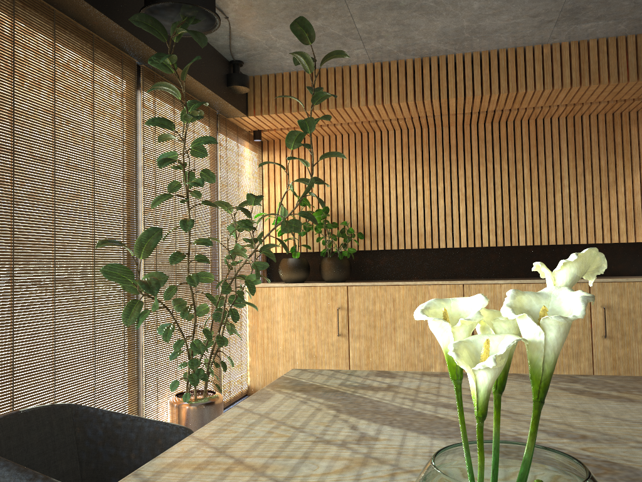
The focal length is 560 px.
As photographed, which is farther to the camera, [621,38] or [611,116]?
[611,116]

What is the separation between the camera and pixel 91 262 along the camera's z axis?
12.1ft

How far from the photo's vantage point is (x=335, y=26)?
473cm

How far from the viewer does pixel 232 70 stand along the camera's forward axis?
5498mm

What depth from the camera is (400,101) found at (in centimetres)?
553

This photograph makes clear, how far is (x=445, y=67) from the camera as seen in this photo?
5437 millimetres

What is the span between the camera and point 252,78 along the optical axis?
590 centimetres

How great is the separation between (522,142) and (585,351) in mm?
2404

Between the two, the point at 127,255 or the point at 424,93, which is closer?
the point at 127,255

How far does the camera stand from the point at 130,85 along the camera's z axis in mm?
4199

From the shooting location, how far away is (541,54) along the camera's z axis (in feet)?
17.2

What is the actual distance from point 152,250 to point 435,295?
10.6 feet

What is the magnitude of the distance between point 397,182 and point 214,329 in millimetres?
2756

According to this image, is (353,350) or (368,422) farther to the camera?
(353,350)

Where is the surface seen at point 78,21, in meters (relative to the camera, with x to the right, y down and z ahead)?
(-1.56, -1.41, 3.59)

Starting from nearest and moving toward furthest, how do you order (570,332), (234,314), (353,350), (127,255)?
(127,255) < (234,314) < (570,332) < (353,350)

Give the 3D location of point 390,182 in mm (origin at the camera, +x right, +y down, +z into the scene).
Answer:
(855, -724, 6862)

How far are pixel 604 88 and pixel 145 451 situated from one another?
505cm

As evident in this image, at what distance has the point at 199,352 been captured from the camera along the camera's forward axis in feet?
13.9

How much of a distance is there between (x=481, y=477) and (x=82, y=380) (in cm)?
337

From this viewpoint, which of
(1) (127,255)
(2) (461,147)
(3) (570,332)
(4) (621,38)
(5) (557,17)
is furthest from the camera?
(2) (461,147)

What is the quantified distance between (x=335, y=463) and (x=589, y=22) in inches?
185

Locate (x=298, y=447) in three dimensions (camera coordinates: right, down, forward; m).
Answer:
(-0.06, 0.60, 1.62)
